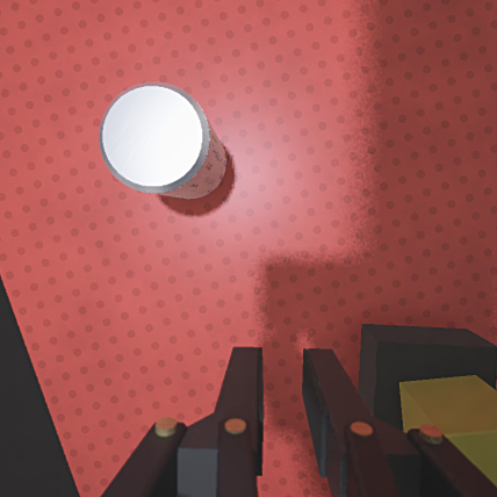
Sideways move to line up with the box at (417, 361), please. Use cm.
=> right by 11.7
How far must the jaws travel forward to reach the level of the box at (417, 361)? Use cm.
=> 16.0
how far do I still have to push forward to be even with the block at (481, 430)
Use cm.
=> 9.0
